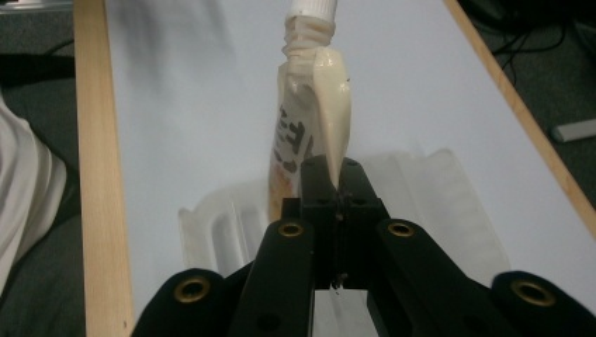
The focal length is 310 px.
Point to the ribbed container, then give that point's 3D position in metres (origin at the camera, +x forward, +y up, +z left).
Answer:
(429,204), at (0.299, -0.036, -0.129)

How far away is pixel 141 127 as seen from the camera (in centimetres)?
34.0

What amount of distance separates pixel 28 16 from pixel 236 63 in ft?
4.056

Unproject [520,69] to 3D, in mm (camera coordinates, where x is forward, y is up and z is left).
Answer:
(1365, 445, -1006)

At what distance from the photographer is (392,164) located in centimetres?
35.2

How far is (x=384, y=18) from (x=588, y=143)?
1.342m

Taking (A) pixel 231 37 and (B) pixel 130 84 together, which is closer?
(B) pixel 130 84

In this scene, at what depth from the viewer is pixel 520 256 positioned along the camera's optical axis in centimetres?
33.4

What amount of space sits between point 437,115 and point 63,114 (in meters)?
0.484

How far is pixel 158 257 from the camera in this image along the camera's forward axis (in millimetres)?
289

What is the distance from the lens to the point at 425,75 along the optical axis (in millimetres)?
422

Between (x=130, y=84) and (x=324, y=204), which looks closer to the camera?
(x=324, y=204)

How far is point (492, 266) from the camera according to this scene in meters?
0.245

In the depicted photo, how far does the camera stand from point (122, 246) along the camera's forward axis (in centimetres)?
30.0

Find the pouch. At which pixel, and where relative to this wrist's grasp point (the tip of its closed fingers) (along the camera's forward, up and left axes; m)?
[309,120], offset (0.001, 0.024, 0.004)

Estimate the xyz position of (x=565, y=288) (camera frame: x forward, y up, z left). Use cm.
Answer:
(32.6, -13.0, -28.8)

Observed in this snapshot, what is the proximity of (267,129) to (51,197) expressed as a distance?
10.31 inches

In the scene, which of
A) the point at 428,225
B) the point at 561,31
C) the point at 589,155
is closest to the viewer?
the point at 428,225

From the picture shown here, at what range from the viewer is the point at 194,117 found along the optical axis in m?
0.353
